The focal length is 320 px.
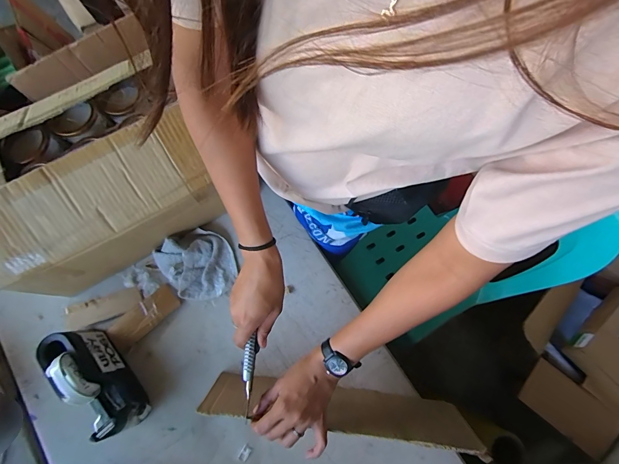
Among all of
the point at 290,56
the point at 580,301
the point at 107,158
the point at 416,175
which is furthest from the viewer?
the point at 580,301

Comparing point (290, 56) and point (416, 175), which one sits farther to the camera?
point (416, 175)

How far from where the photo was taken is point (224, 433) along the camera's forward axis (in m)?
0.585

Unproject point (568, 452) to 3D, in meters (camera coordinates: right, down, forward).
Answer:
(0.765, 0.651, 0.958)

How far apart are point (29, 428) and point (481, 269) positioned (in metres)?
0.829

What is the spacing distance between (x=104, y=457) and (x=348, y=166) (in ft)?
2.153

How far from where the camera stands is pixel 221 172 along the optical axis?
383mm

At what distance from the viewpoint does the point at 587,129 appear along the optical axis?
174mm

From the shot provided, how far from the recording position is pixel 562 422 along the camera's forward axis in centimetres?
86.7

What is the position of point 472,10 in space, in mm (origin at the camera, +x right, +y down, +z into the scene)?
(40, -55, 80)

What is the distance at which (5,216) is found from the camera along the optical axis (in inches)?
18.25

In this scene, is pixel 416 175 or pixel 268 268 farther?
pixel 268 268

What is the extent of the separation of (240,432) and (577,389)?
2.985ft

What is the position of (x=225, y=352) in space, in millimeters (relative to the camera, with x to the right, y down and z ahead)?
(-160, 230, 621)

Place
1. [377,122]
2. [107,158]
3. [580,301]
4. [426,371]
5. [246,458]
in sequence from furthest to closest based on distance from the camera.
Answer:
[426,371]
[580,301]
[246,458]
[107,158]
[377,122]

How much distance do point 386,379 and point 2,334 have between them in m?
0.757

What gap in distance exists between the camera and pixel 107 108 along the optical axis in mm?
575

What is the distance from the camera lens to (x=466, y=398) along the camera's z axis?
47.97 inches

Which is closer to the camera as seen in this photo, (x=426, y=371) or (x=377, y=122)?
(x=377, y=122)

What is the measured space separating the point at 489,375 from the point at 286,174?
3.965ft

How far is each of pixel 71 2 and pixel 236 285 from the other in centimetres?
135.8

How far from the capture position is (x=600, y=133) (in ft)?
0.555

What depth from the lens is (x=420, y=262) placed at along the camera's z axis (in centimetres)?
38.0
